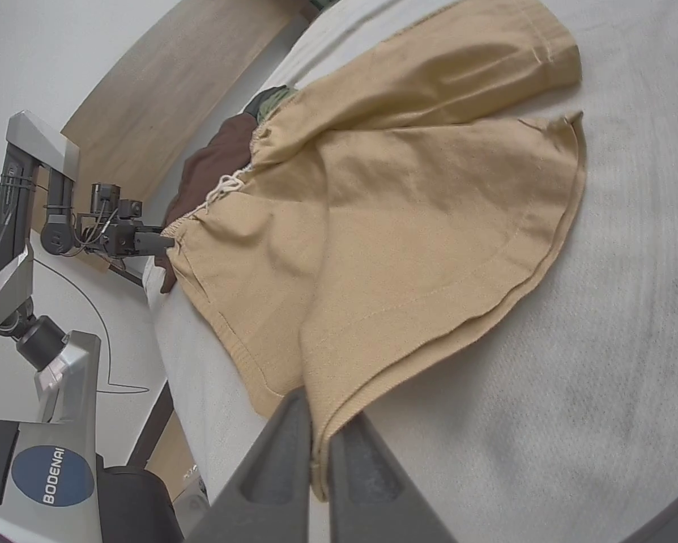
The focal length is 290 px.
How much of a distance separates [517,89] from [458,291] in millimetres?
150

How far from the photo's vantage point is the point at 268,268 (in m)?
0.27

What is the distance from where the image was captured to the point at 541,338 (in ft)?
0.38

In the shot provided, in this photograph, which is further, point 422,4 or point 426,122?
point 422,4

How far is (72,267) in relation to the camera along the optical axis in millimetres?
802

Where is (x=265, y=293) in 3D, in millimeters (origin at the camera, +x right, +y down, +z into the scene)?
(-64, 20, 253)

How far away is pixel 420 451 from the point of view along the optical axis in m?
0.13

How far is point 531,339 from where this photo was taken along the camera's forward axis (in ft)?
0.39

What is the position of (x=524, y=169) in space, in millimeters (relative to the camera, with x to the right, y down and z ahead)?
(99, -51, 136)

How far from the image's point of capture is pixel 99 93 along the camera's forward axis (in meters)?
0.69

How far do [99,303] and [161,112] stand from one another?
736 mm

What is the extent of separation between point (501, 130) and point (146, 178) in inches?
40.79

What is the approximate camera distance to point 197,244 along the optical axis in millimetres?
371

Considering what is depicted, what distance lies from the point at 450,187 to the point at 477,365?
0.332 ft

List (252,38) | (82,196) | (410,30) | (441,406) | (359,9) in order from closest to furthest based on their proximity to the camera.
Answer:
1. (441,406)
2. (410,30)
3. (359,9)
4. (82,196)
5. (252,38)

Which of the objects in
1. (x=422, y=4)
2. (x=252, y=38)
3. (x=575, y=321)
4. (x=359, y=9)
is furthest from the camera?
(x=252, y=38)

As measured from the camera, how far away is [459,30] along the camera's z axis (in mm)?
205

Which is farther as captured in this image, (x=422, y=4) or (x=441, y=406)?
(x=422, y=4)

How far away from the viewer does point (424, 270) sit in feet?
0.50

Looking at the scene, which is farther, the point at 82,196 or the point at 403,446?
the point at 82,196

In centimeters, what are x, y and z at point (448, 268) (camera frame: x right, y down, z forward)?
(5.5, -0.1, 14.5)

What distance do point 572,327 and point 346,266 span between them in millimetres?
123

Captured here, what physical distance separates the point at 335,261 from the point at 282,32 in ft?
4.41
